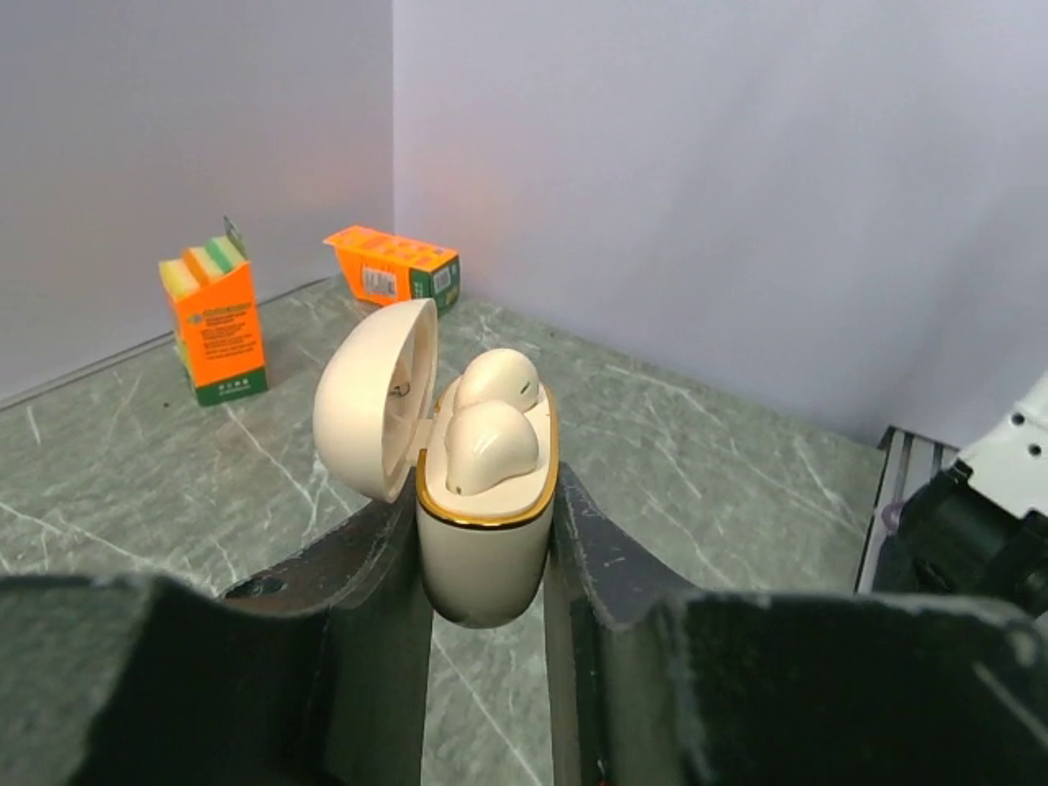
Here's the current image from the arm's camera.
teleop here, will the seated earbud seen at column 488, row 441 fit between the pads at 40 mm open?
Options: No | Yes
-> Yes
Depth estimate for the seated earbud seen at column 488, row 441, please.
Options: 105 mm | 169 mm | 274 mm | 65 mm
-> 105 mm
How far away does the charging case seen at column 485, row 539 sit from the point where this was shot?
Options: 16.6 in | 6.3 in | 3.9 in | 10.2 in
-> 3.9 in
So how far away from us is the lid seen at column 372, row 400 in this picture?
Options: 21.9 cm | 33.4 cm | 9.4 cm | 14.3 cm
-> 9.4 cm
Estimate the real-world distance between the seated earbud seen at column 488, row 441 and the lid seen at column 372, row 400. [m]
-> 0.021 m
